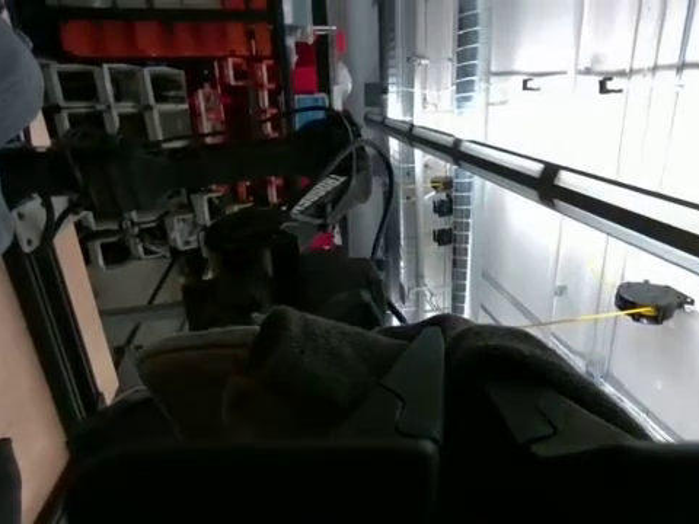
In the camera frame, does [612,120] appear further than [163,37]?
Yes

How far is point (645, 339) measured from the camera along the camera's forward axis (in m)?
2.737

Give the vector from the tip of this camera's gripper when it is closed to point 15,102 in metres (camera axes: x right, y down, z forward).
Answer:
(-0.312, -0.159, 0.328)

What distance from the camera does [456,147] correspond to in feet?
10.211

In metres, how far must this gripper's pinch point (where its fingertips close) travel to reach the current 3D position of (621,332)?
3.391

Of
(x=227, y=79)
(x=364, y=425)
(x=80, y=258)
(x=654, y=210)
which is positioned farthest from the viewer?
(x=227, y=79)

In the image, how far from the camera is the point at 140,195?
0.549 meters

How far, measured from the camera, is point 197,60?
2.145 meters

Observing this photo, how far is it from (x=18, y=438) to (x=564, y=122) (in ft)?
11.337

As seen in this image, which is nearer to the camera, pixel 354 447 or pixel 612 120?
pixel 354 447

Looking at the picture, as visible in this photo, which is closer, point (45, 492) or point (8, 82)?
point (8, 82)

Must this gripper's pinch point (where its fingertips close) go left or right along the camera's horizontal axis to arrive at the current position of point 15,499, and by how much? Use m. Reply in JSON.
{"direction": "left", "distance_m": 0.225}

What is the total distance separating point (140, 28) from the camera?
223.0 cm

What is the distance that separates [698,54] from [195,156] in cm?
273.8

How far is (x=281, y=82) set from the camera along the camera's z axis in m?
2.042

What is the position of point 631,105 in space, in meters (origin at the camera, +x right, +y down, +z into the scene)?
(1.690, -0.941, 2.624)

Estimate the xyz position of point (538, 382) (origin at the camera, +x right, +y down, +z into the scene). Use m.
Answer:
(0.030, 0.019, 0.072)

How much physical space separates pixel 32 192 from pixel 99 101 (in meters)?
1.624

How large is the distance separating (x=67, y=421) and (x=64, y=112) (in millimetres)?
1693

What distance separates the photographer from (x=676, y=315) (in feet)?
8.222

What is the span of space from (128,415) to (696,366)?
3016 mm

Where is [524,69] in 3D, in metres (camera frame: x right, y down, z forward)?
(1.382, -1.518, 3.536)

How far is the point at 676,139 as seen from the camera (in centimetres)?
234.9

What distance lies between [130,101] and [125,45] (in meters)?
0.459

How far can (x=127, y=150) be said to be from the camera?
53.1 cm

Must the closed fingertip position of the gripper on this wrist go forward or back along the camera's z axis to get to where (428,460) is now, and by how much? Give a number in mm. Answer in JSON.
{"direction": "back", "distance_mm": 74}

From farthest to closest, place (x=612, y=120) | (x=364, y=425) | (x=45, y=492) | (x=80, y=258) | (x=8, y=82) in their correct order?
(x=612, y=120) → (x=80, y=258) → (x=45, y=492) → (x=8, y=82) → (x=364, y=425)
